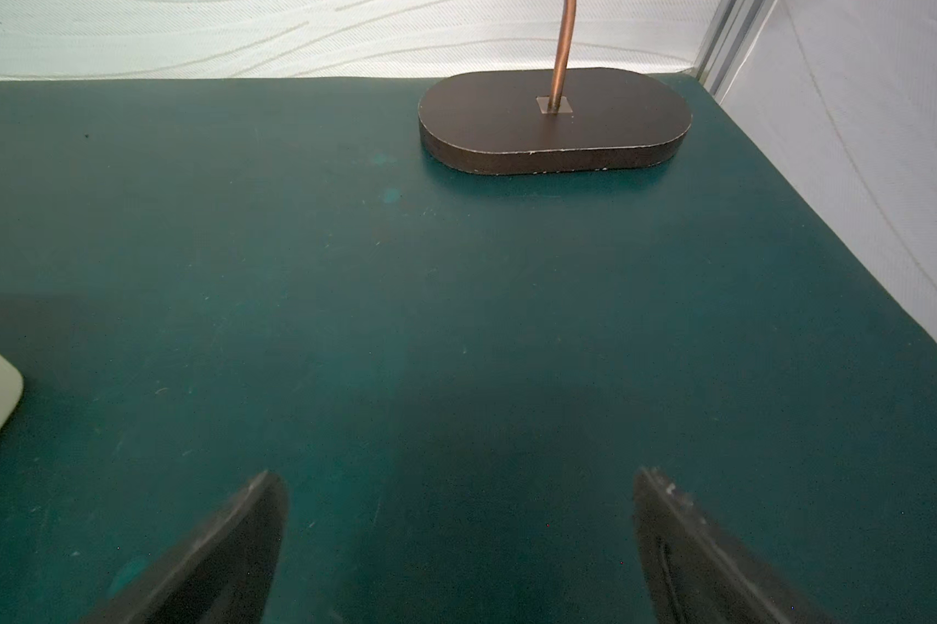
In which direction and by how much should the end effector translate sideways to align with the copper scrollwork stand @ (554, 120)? Estimate: 8.6 cm to the right.
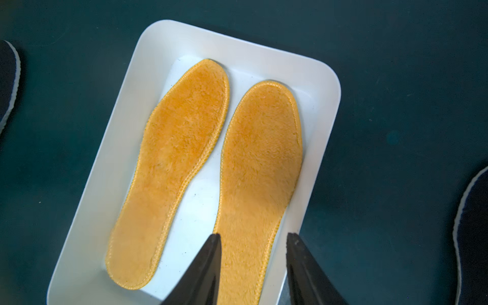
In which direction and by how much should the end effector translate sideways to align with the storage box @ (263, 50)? Estimate: 1.4 cm to the right.
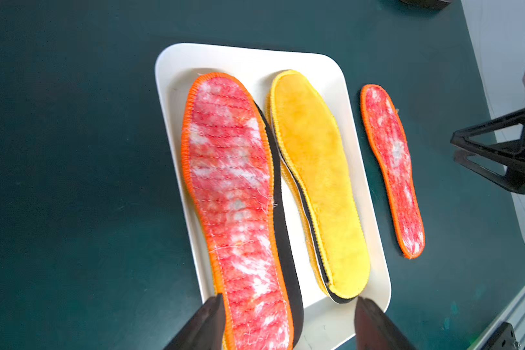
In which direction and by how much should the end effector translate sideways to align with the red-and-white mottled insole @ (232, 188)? Estimate: 4.8 cm to the left.
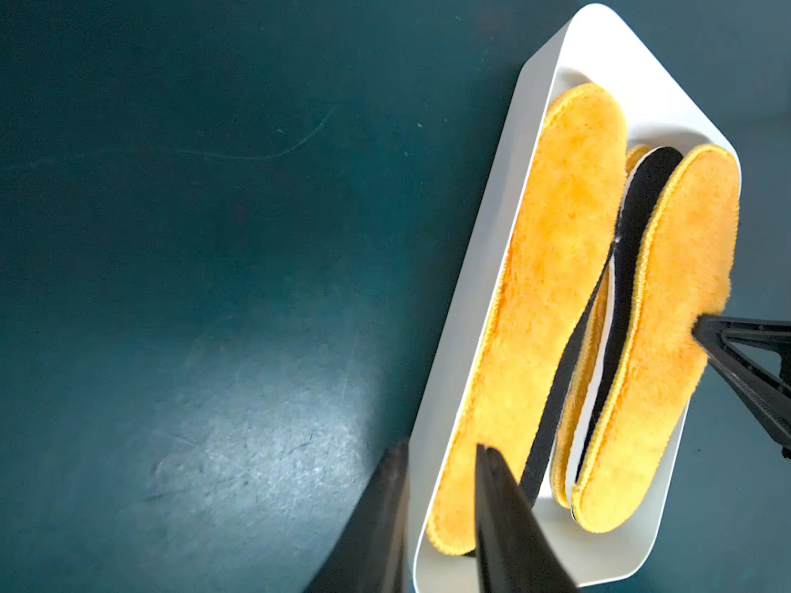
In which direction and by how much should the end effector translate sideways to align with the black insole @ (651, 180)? Estimate: 12.0 cm to the right.
